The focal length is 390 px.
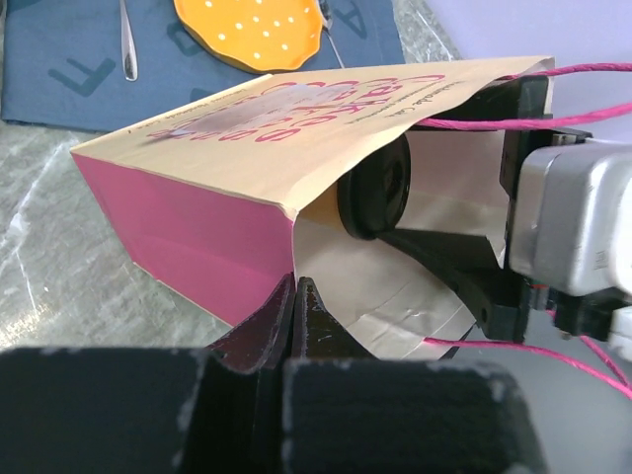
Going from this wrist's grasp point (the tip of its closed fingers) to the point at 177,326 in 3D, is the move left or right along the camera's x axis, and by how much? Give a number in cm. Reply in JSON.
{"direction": "left", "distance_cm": 12.1}

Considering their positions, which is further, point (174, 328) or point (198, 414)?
point (174, 328)

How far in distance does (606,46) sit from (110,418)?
78.9 cm

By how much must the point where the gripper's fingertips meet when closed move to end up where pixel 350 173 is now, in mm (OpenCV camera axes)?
(28, -59, 91)

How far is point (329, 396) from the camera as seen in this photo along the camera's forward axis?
0.031 m

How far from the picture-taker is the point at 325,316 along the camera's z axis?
4.02 inches

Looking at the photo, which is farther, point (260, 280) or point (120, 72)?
point (120, 72)

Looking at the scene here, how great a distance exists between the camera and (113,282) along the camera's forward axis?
34.0cm

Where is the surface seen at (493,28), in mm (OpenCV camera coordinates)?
(317, -375, 678)

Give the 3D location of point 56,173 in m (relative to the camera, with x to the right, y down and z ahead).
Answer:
(-0.230, -0.059, 0.341)

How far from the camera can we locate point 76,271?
329mm

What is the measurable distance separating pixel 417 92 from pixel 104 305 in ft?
0.993

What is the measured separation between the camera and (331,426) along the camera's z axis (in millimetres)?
30

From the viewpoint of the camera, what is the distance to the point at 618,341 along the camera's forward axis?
0.114 metres

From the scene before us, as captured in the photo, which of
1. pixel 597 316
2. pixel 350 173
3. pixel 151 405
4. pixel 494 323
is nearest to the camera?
pixel 151 405

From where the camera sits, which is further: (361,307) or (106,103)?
(106,103)

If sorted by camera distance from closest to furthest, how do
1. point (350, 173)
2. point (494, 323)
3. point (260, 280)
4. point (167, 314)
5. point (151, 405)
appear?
point (151, 405)
point (260, 280)
point (494, 323)
point (350, 173)
point (167, 314)

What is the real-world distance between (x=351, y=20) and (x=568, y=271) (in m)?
0.569

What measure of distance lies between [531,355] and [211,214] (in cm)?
57.4

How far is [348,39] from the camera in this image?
0.559 metres

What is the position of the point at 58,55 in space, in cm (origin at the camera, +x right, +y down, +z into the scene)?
(-24.1, -17.3, 35.9)

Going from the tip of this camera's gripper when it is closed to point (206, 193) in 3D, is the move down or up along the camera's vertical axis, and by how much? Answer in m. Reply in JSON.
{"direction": "up", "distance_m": 0.036}

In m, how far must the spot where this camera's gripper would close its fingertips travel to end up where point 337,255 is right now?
0.148

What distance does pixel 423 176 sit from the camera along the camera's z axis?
0.312 metres

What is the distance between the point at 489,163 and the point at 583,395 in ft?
1.760

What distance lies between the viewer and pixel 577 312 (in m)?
0.118

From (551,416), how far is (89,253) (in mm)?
632
